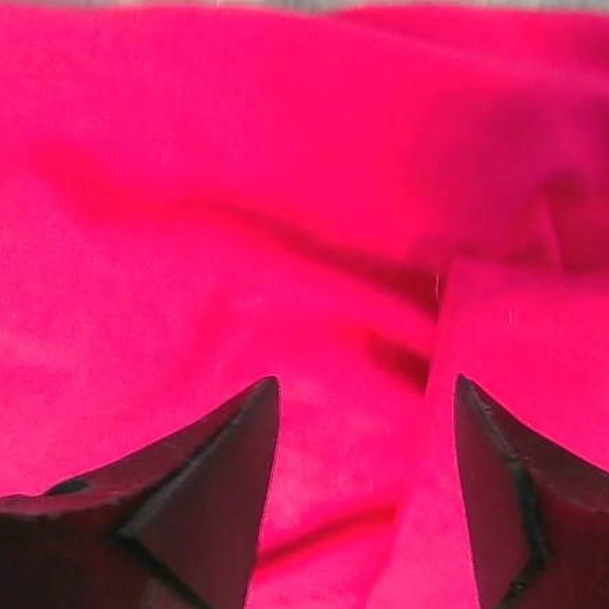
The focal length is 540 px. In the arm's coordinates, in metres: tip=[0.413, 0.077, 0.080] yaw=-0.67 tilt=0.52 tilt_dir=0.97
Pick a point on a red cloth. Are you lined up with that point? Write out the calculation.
Red cloth: at (195, 204)
Spot straight below the gripper: (377, 320)
Gap right in the picture ≈ -0.063 m
Gap up in the picture ≈ 0.044 m
Picture right, in the arm's axes = (cos(yaw), sin(yaw)) = (cos(-0.67), sin(-0.67)) = (0.784, -0.621)
Picture up, in the arm's axes = (-sin(yaw), cos(yaw)) = (0.621, 0.784)
Move = gap right × picture right + gap up × picture up = -0.063 × (0.784, -0.621) + 0.044 × (0.621, 0.784) = (-0.022, 0.074) m
Target = tip + move = (0.413, 0.077) + (-0.022, 0.074) = (0.391, 0.151) m
Length of the move = √((-0.022)² + 0.074²) = 0.077 m
Lined up (within 0.02 m)? 0.077 ≥ 0.02, so no
